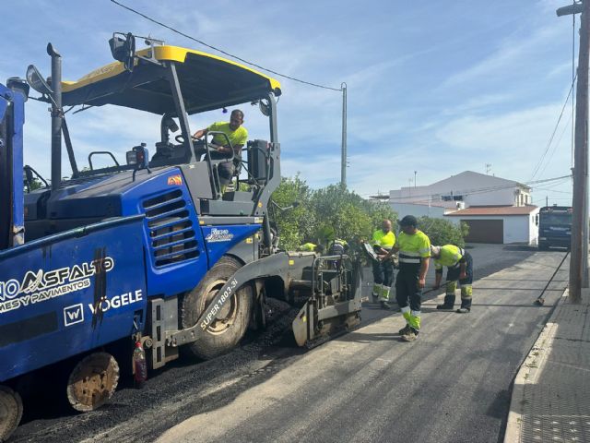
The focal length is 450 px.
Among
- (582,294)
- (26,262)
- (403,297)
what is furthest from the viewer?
(582,294)

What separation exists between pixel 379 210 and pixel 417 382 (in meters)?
15.0

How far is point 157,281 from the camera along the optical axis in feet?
11.9

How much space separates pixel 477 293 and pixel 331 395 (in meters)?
6.57

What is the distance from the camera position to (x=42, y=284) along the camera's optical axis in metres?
2.86

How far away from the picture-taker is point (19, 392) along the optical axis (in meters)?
3.17

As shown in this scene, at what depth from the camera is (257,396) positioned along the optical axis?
3.82 metres

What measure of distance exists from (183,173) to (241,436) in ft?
7.17

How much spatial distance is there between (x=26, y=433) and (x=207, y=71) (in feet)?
11.4

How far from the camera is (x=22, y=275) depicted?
108 inches

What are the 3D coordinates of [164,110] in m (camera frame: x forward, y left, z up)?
(5.22, 1.50, 1.28)

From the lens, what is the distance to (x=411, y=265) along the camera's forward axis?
596 centimetres

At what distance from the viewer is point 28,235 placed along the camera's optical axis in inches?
152

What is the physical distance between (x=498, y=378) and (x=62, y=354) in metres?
3.80

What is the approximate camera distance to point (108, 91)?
4.52 metres

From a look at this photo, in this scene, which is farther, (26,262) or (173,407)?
(173,407)

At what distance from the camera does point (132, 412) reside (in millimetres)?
3482

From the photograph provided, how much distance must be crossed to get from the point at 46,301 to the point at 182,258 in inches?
48.6

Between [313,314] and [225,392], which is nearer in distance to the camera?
[225,392]

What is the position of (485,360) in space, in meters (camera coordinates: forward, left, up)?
(4.90, -2.06, -1.50)

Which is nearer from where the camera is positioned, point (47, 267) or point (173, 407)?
point (47, 267)

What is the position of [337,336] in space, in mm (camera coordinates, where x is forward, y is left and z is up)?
(5727, -542, -1452)

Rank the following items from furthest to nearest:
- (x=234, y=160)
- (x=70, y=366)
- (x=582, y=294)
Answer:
(x=582, y=294) → (x=234, y=160) → (x=70, y=366)
